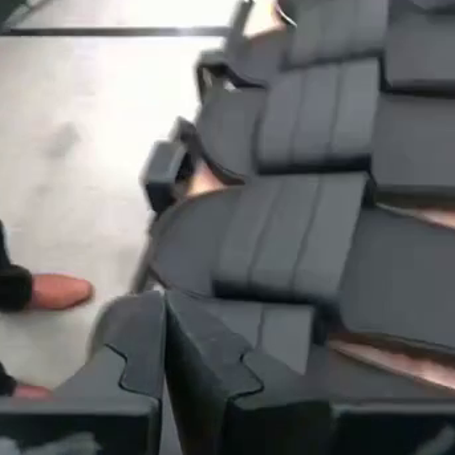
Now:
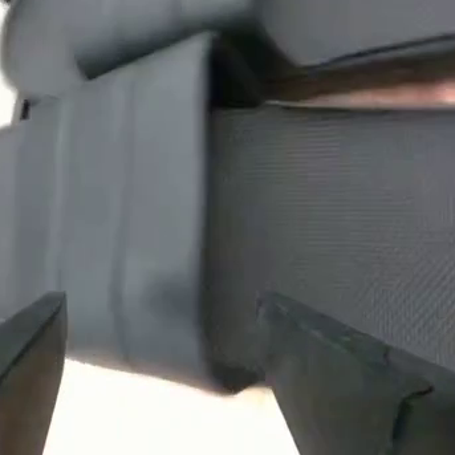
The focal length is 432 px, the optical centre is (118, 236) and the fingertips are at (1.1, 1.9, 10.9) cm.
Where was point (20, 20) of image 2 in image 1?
[168, 233]
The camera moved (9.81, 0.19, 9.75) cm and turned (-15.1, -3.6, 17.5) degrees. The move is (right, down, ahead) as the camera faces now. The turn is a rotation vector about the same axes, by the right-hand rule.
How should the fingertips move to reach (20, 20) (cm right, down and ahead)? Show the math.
Match in image 1: (168, 233)
Lens distortion: small
With the camera's turn undone = (168, 233) rotated by (15.1, 3.6, -17.5) degrees = (177, 97)
Parallax in x = 177 - 20 = 157 px
Pixels from centre = 177 - 118 = 59 px
Depth = (focal length * move right - pixels from centre * move ahead) / parallax = (432 * 9.81 - 59 * 9.75) / 157 = (4237.92 - 575.25) / 157 = 3662.67 / 157 = 23.3 cm
Right of the camera = (x - centre x) * depth / focal length = (20 - 118) * 23.3 / 432 = -5.3 cm
Down from the camera = (y - centre y) * depth / focal length = (20 - 236) * 23.3 / 432 = -11.7 cm
From the fingertips = (right, down, depth) - fingertips = (-5.3, -11.7, 23.3) - (1.1, 1.9, 10.9) = (-6.4, -13.6, 12.4) cm
Would closing now pinch that exact spot? no
